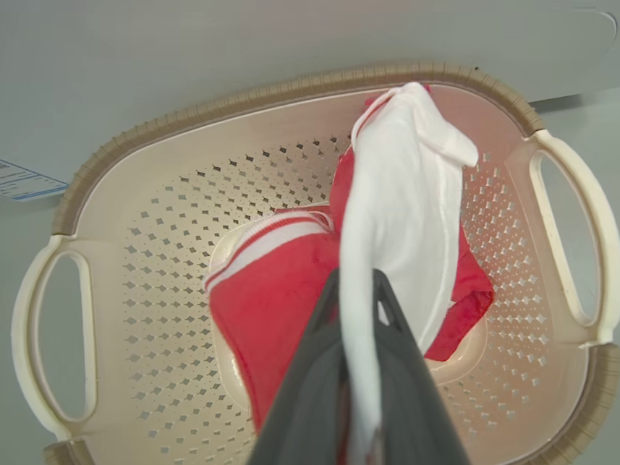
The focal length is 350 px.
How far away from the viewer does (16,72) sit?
0.204m

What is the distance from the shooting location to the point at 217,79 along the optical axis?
0.742 feet

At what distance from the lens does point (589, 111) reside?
33.1cm

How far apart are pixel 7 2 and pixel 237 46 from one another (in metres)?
0.098

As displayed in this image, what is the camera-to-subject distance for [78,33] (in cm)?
19.0

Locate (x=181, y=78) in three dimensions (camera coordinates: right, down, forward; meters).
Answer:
(-0.075, -0.091, 0.224)

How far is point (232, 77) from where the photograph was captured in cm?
22.4

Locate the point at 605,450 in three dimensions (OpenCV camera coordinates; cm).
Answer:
(27.0, 20.2, 27.3)

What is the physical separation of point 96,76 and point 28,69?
30 millimetres

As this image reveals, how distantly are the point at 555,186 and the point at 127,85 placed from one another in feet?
1.176

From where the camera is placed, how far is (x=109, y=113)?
0.250 meters

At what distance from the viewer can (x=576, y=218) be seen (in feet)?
1.009

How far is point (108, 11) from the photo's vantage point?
180 mm

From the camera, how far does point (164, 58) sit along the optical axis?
0.210 m

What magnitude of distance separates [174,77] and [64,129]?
91mm

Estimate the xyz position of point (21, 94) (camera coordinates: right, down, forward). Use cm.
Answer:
(-16.0, -7.7, 21.9)
